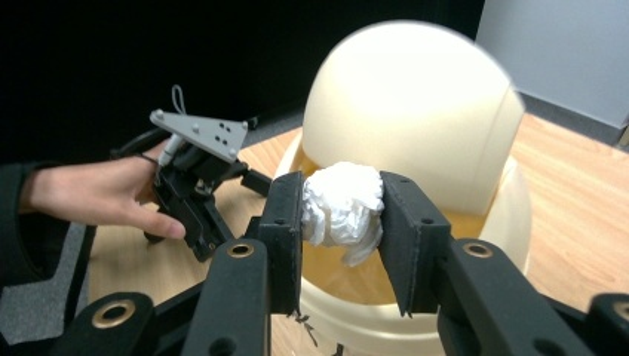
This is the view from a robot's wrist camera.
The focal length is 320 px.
1. How much distance separates the camera from the spot at column 549, row 249 in cm?
30.1 cm.
2. Please compute the straight-line distance between the crumpled white paper wad at column 341, row 206 and the spot at column 549, row 249. (in cm)
30.4 cm.
3. Give me the depth of the crumpled white paper wad at column 341, row 206. (in cm)
9.3 cm.
4. Would the spot at column 189, row 49 be more than 70 cm from the camera in this shot? True or false?
True.
5. Is the spot at column 534, row 45 set back farther from the camera than the spot at column 399, row 238? True or false?
True.
6. Need the closer of the spot at column 395, row 103 and the spot at column 25, row 319 to the camera.
The spot at column 395, row 103.
7. Compute the depth of the spot at column 546, row 196 in camera coordinates. (in cm)
35.2 cm.
